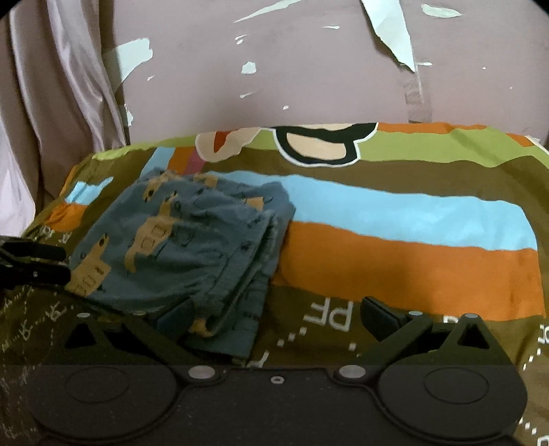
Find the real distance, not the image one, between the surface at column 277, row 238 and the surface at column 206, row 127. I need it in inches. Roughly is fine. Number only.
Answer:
15
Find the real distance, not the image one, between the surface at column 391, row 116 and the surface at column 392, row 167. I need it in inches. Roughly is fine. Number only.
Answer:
6
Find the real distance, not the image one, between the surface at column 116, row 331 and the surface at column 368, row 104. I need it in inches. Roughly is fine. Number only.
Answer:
17
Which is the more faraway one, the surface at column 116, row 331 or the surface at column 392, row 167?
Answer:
surface at column 392, row 167
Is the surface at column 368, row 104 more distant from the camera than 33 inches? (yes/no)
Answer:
No.
